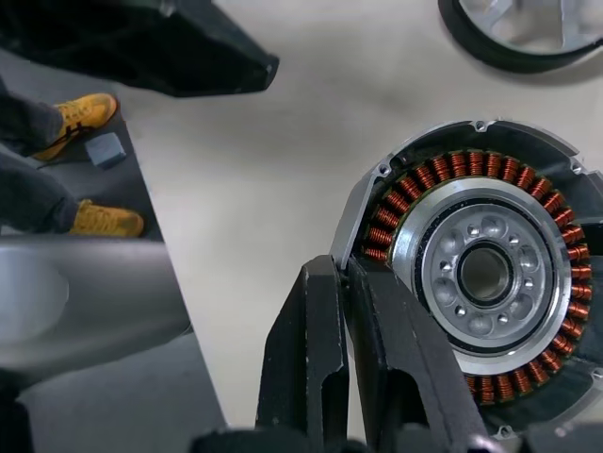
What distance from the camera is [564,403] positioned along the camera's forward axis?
9.7 cm

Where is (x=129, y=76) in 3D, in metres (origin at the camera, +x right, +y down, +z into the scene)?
(-0.044, -0.039, 0.097)

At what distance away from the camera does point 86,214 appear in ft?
2.82

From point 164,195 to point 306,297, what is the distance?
0.12 m

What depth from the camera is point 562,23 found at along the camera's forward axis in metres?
0.18

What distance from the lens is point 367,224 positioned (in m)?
0.11

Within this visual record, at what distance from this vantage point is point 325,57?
17.9 centimetres

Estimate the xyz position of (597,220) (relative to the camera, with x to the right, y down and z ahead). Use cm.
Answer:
(8.6, -0.1, 10.5)

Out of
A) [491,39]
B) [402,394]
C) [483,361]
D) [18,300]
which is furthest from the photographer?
[18,300]

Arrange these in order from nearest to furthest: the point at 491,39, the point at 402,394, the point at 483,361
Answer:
1. the point at 402,394
2. the point at 483,361
3. the point at 491,39

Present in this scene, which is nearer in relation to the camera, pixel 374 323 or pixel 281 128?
pixel 374 323

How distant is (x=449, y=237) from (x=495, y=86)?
0.355 feet

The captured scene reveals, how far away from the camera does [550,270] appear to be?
4.10 inches

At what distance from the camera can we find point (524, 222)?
104 mm

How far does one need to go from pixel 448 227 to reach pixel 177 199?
11.5 cm

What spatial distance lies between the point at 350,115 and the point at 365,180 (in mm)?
76

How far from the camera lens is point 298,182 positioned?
163mm

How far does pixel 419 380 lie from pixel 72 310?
0.847 feet

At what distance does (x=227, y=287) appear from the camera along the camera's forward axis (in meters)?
0.15

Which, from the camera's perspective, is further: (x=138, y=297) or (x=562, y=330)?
(x=138, y=297)

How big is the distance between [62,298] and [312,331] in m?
0.24

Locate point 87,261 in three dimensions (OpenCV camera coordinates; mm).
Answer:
(-154, 27, 271)

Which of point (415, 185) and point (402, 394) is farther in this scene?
point (415, 185)
